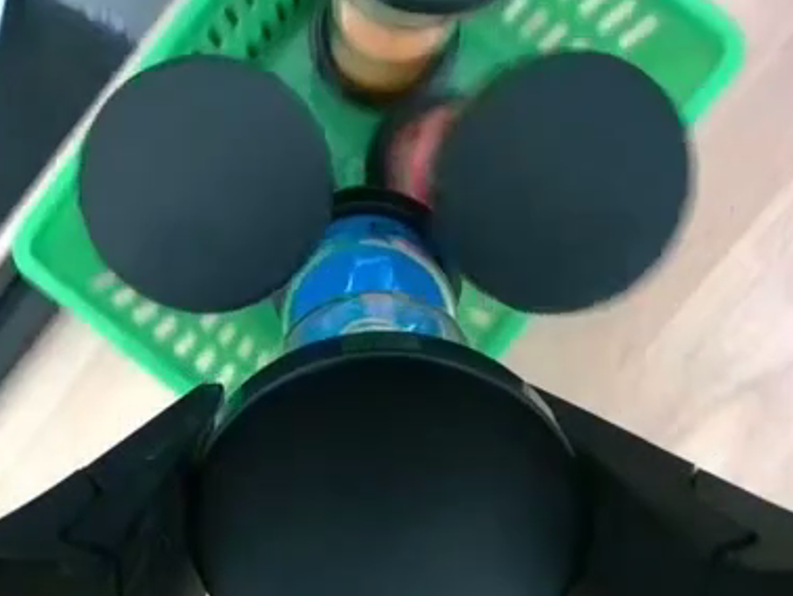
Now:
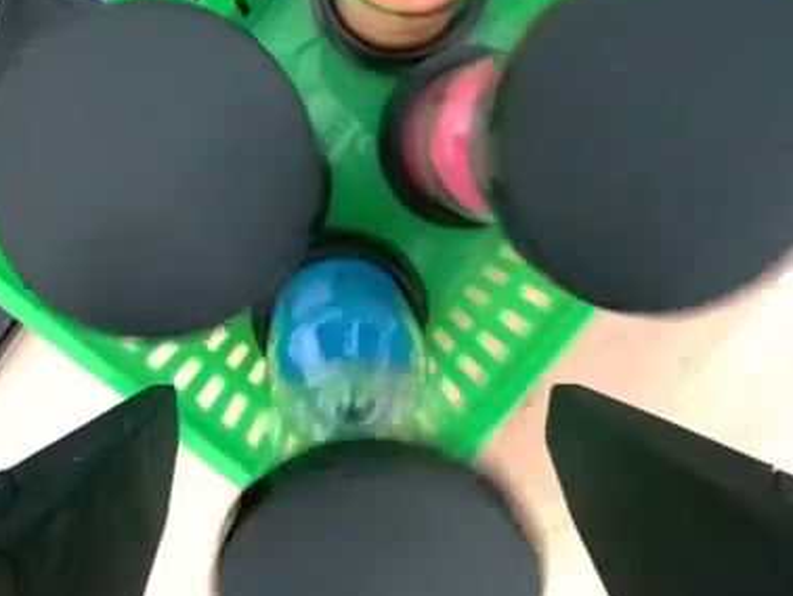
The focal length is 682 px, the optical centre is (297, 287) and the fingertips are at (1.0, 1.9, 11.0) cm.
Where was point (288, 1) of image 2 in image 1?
[289, 45]
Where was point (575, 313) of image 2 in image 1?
[516, 318]
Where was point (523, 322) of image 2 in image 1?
[485, 316]
